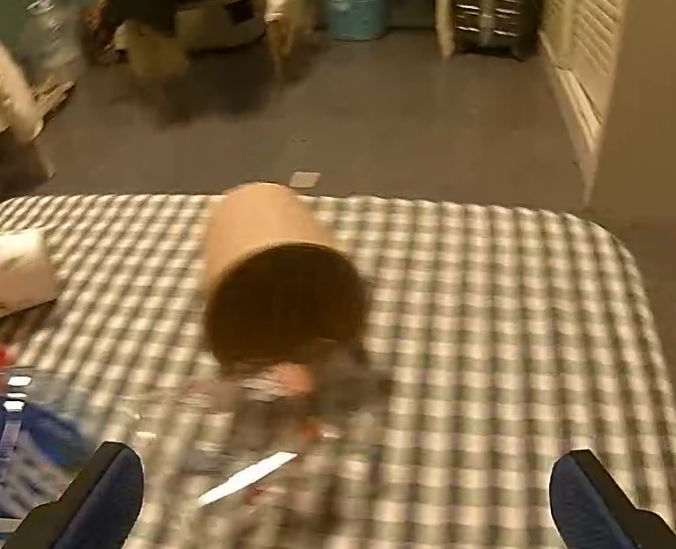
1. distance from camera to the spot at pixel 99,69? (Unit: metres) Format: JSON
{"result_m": 2.52}
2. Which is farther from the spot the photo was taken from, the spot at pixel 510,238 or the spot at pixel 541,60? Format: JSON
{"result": "spot at pixel 541,60"}
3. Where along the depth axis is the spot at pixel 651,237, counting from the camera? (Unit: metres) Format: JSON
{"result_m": 1.17}
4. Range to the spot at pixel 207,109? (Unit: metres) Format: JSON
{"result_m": 1.91}
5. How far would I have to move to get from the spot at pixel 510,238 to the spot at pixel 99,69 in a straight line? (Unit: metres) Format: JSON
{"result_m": 2.76}
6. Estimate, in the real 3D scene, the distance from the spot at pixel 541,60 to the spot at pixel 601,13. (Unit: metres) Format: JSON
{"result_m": 0.82}
